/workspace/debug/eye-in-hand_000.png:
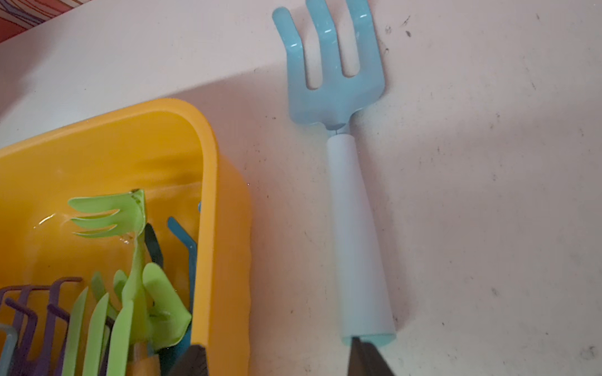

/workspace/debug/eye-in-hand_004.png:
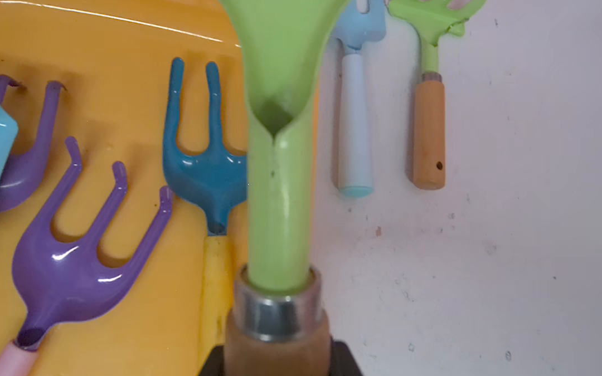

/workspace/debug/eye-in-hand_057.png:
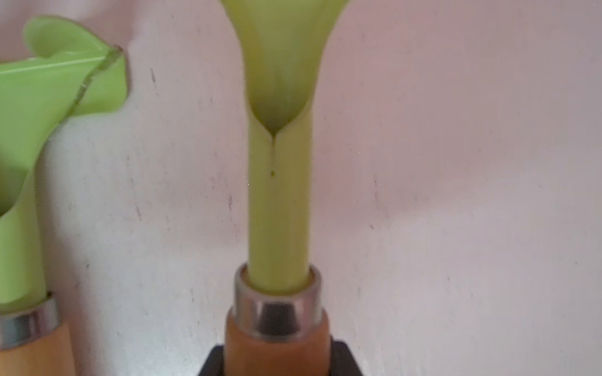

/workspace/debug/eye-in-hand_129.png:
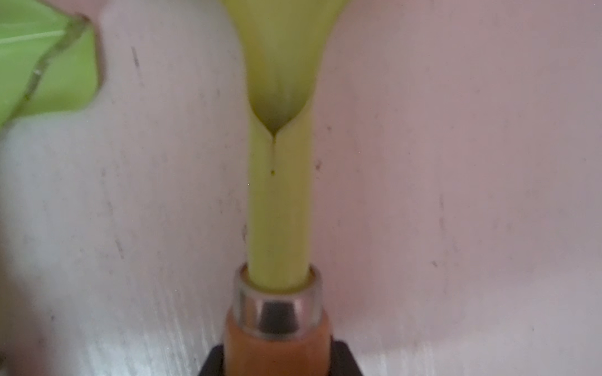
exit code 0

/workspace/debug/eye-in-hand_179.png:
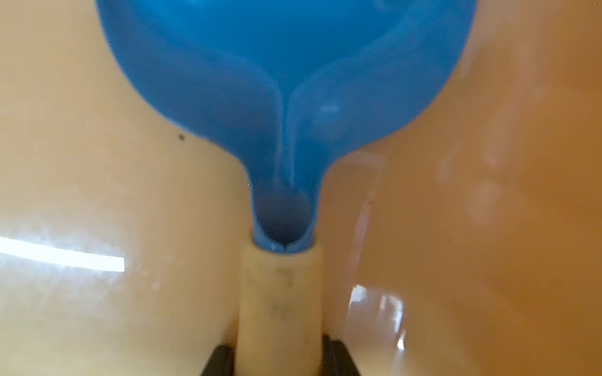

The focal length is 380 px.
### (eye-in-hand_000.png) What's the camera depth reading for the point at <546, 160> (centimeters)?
19.1

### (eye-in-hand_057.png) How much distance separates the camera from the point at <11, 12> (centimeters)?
10.8

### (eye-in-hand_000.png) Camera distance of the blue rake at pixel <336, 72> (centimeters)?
24.7

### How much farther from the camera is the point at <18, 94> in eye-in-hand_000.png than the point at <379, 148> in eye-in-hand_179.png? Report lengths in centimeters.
33.0

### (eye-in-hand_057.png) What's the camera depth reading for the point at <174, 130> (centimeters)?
12.3

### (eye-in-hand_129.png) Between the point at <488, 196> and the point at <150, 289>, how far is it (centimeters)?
9.2

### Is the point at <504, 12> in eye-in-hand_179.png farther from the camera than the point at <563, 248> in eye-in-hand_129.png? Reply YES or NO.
NO

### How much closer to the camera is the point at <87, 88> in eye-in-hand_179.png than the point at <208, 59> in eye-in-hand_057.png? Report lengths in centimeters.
5.0

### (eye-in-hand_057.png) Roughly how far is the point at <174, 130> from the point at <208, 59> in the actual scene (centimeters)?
2.5

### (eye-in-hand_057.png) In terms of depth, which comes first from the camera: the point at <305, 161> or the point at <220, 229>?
point at <305, 161>

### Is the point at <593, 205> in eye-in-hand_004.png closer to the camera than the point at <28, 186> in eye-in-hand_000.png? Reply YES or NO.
NO

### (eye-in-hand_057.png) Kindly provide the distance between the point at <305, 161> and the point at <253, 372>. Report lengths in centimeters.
3.8

